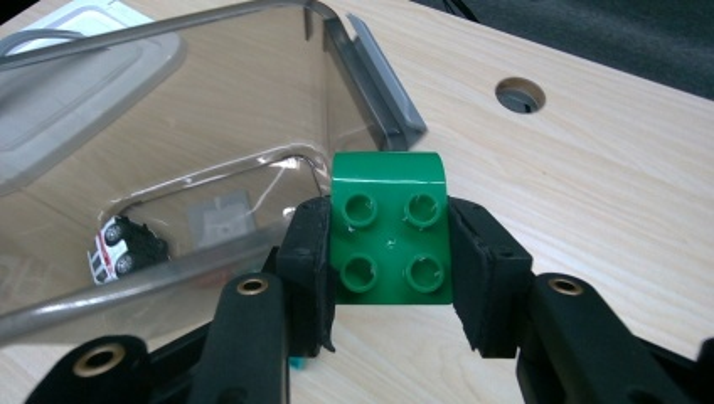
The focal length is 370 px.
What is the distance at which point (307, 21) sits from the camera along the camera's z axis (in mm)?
232

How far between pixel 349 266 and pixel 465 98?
312 mm

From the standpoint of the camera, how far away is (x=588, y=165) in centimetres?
32.5

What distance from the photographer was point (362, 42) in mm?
207

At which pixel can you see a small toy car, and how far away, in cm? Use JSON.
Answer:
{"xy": [122, 248], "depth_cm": 23.9}

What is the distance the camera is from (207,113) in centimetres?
28.5

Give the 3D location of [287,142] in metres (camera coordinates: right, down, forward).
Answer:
(-0.062, -0.056, 0.333)

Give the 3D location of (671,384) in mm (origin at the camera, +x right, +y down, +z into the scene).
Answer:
(41, 24, 47)

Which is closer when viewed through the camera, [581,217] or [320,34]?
[320,34]

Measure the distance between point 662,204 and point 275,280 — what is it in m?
0.363

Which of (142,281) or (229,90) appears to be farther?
(229,90)

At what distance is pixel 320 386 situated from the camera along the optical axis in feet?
0.796

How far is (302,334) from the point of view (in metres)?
0.077

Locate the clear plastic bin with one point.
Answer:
(209, 169)

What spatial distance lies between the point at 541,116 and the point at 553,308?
33.8 cm

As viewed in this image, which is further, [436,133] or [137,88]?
[436,133]

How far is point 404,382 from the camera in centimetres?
24.4

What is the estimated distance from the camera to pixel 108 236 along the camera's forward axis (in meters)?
0.246

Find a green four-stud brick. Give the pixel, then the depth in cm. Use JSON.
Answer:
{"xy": [391, 229], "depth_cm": 9.7}

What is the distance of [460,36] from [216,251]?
371mm
